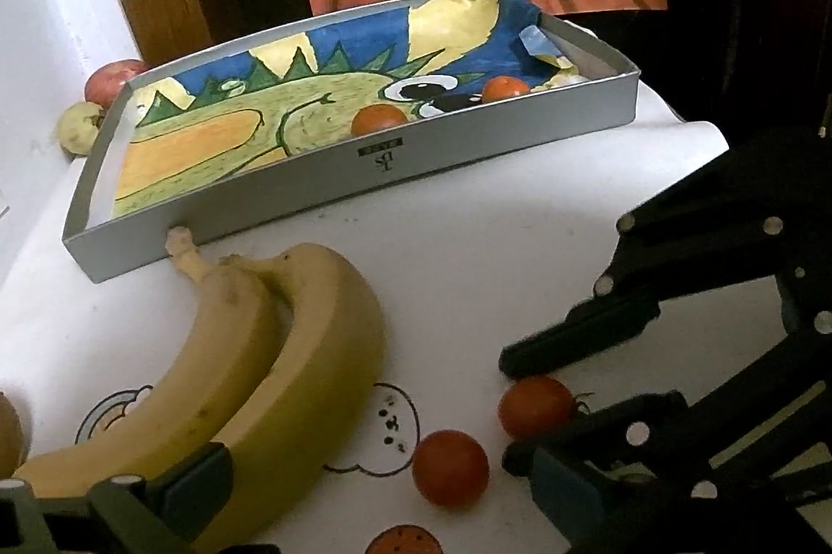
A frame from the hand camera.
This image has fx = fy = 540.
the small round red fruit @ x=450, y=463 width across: 2.5 centimeters
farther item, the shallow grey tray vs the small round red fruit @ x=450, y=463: The shallow grey tray
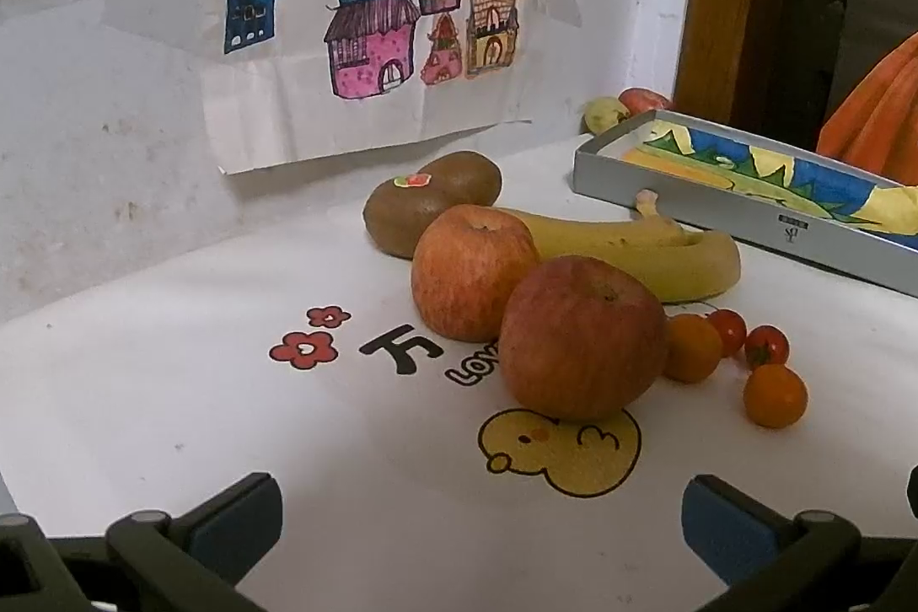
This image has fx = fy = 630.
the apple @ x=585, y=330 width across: 7.0 centimeters
